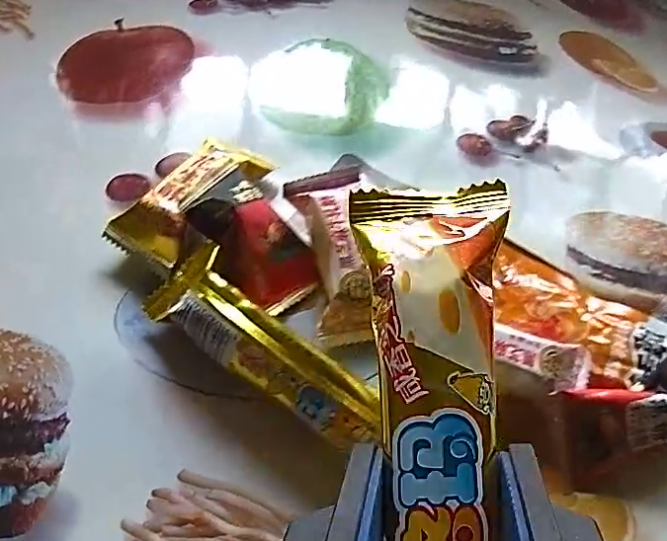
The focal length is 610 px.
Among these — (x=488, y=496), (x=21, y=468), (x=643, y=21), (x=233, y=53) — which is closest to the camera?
(x=488, y=496)

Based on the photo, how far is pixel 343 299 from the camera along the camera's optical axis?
0.730 ft

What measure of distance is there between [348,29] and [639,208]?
0.207 meters

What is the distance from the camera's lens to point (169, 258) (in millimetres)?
228

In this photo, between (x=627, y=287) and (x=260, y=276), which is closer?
(x=260, y=276)

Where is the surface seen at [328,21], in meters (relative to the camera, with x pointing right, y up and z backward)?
(-0.007, 0.159, -0.366)

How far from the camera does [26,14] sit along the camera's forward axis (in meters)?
0.351

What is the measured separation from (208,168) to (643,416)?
20.0 centimetres

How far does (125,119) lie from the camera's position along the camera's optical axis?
29.3 centimetres

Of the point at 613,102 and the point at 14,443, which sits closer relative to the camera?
the point at 14,443

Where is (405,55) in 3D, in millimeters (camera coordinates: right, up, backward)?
(40, 130, -351)

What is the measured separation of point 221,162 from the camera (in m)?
0.254

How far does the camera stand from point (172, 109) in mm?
300

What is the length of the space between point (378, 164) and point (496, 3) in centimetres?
22.0

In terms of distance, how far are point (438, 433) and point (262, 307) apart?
13.0 centimetres

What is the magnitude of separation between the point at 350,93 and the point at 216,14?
0.115m

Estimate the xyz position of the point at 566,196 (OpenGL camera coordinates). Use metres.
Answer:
(0.117, 0.039, -0.292)

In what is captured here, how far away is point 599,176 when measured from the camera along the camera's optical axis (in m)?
0.306

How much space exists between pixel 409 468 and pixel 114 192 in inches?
8.13

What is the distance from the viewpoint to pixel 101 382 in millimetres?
209

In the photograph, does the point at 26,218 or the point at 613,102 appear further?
the point at 613,102

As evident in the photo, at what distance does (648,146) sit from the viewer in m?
0.331

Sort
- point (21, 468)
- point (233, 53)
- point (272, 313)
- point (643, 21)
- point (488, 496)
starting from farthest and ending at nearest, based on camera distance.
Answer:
point (643, 21), point (233, 53), point (272, 313), point (21, 468), point (488, 496)
